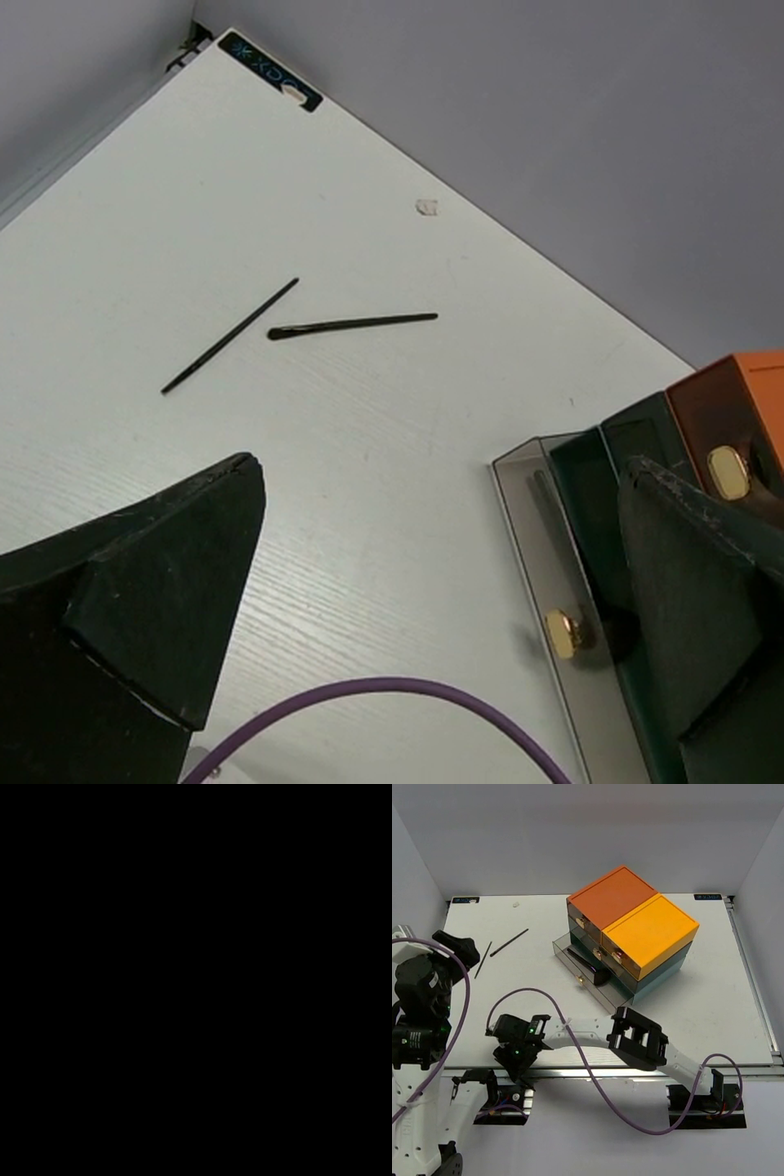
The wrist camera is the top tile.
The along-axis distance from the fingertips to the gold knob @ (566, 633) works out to 0.102 m.
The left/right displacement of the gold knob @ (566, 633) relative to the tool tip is 0.090 m to the right.
